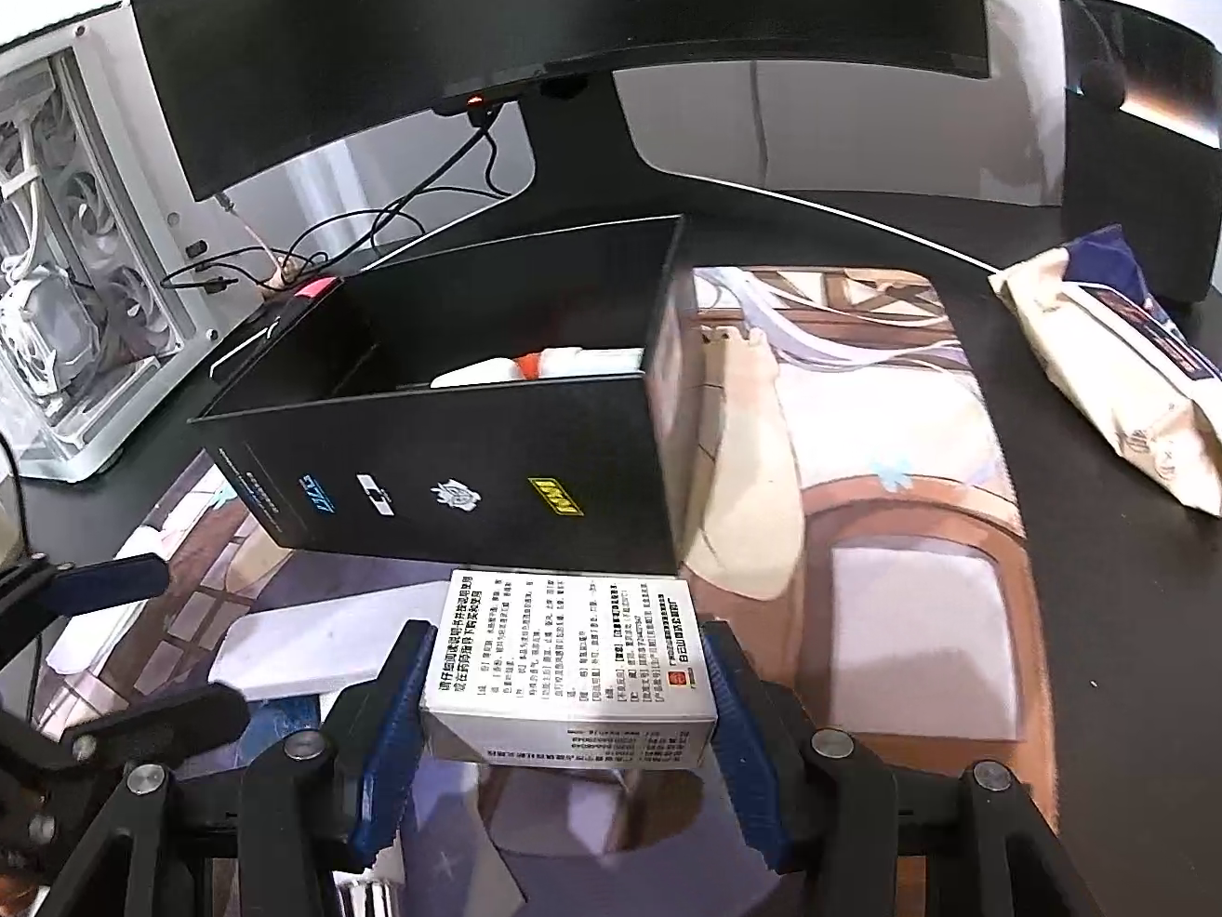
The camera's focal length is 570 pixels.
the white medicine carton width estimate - 5.3 centimeters
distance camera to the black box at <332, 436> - 16.6 centimeters
